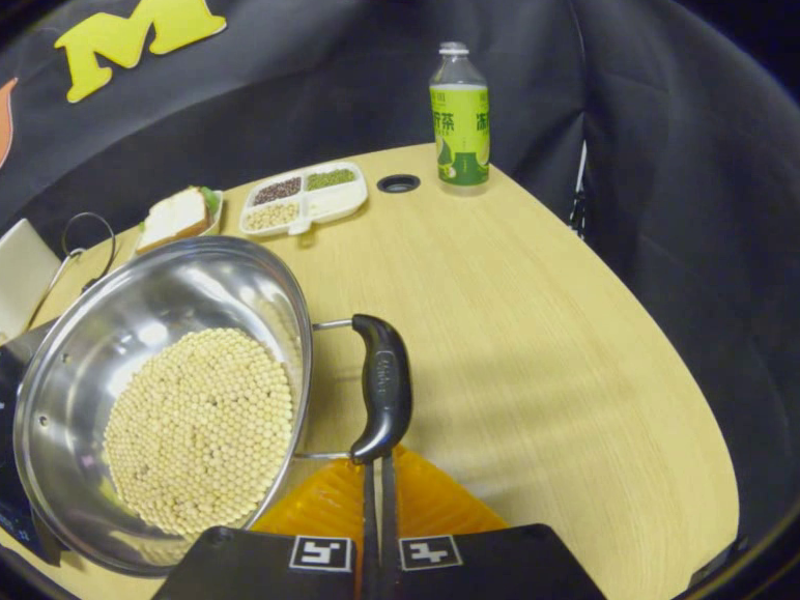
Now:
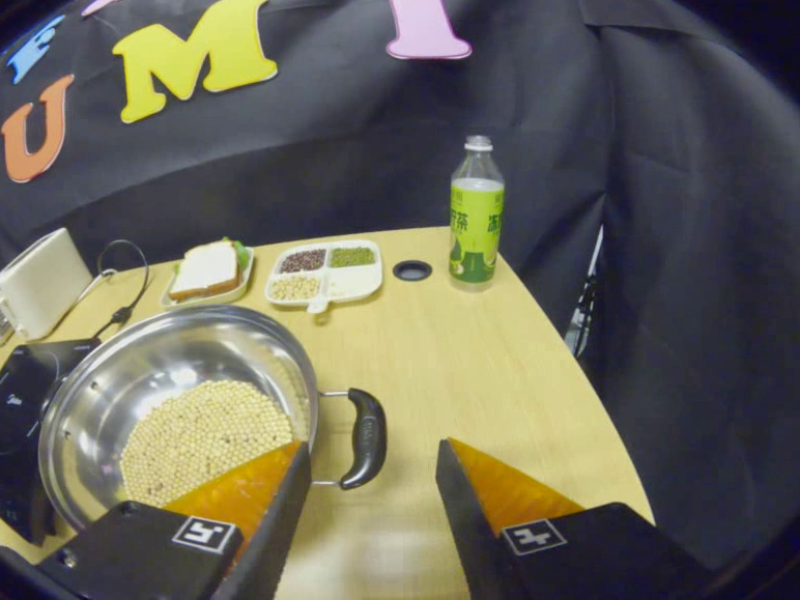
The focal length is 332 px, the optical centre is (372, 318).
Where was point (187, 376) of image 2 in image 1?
[156, 333]
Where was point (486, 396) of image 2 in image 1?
[511, 297]
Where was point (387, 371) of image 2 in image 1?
[390, 285]
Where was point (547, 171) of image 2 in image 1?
[522, 90]
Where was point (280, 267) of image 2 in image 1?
[253, 201]
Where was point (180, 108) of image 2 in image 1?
[128, 76]
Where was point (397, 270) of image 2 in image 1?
[382, 185]
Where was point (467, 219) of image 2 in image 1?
[453, 118]
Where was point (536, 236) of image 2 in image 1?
[520, 151]
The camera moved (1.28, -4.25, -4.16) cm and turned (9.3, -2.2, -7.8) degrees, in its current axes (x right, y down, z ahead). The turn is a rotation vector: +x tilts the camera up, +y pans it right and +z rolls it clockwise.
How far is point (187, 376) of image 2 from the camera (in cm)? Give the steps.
In image 1: (156, 333)
Lens distortion: too large to triangulate
Estimated depth ≈ 29.8 cm
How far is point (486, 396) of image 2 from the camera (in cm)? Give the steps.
In image 1: (511, 297)
Lens distortion: too large to triangulate
Estimated depth ≈ 27.1 cm
